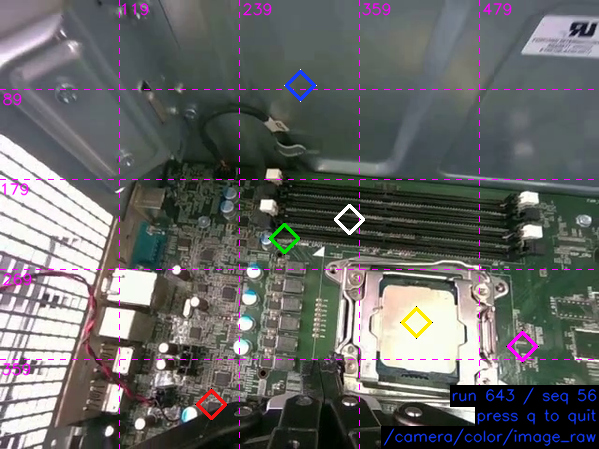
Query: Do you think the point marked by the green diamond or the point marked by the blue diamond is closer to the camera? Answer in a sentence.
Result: Between the point marked by the green diamond and the point marked by the blue diamond, the lens is nearest to the point marked by the blue diamond.
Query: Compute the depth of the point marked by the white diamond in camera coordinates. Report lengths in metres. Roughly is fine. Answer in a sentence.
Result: The camera is separated from the point marked by the white diamond by 0.23 meters.
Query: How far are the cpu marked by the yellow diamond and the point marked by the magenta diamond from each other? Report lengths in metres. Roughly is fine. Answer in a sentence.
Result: The 3D distance between the cpu marked by the yellow diamond and the point marked by the magenta diamond comes to 0.06 meters.
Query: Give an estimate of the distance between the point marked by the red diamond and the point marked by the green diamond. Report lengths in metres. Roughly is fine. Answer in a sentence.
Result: The 3D distance between the point marked by the red diamond and the point marked by the green diamond comes to 0.10 meters.
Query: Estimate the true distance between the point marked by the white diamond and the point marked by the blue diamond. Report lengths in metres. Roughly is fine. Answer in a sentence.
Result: The 3D distance between the point marked by the white diamond and the point marked by the blue diamond comes to 0.09 meters.
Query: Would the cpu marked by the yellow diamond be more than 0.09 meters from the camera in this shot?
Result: yes
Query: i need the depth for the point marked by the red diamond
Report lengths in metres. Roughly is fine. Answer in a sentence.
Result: The distance between the lens and the point marked by the red diamond is 0.19 meters.
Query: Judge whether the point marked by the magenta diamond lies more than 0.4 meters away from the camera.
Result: no
